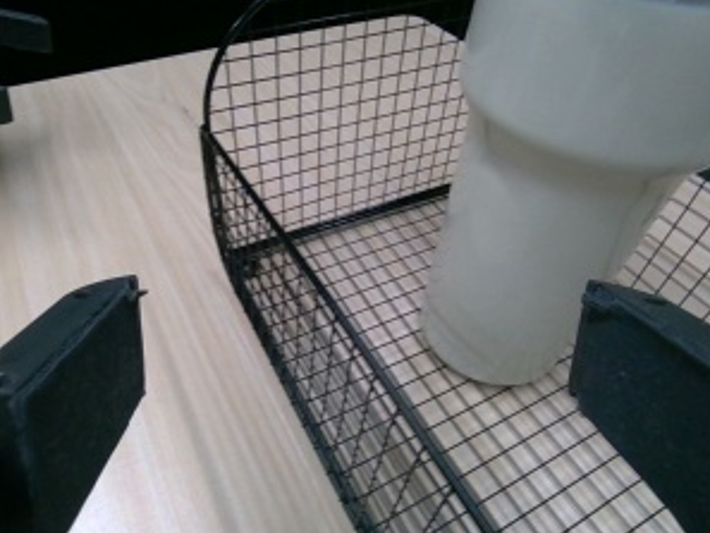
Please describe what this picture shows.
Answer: A whitish cup-like container with a wider top stands in a black wire mesh basket on a pale wood-look surface, with dark gripper jaws at either side.
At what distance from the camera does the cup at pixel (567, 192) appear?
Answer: The distance from the camera to the cup at pixel (567, 192) is 18.4 centimetres.
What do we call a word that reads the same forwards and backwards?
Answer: A word that reads the same in both directions is called a palindrome.
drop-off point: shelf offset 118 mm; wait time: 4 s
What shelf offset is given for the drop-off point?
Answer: The shelf offset for the drop-off point is 118 mm.
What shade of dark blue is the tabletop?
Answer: It isn't blue; it's pale wood-coloured.
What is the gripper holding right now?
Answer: Nothing; its jaws are open.
